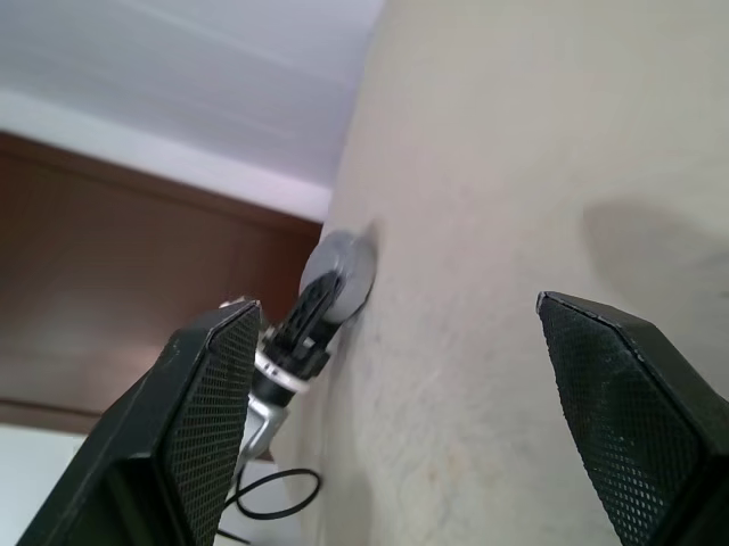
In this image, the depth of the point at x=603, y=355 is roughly 7.7 cm.
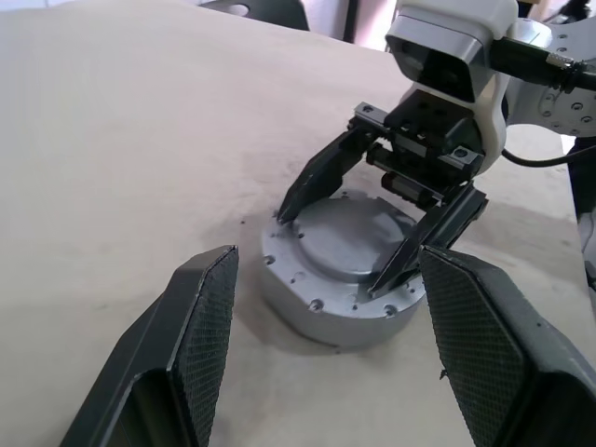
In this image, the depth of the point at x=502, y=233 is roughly 24.8 cm.
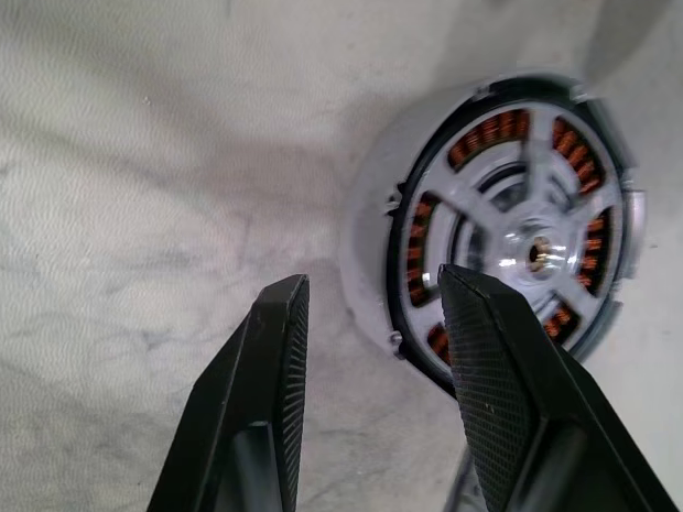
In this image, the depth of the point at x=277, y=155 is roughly 11.6 cm.
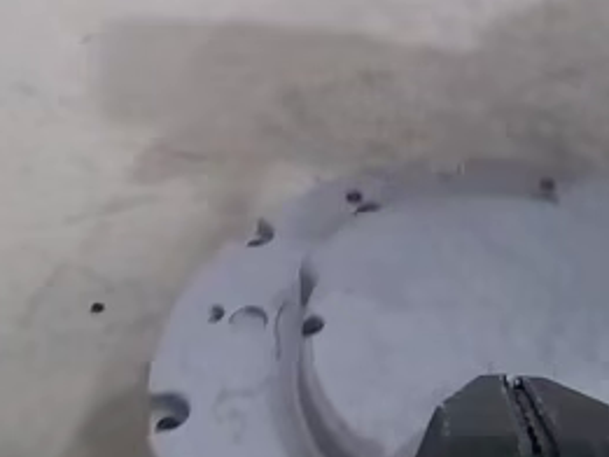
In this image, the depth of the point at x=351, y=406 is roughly 10.8 cm.
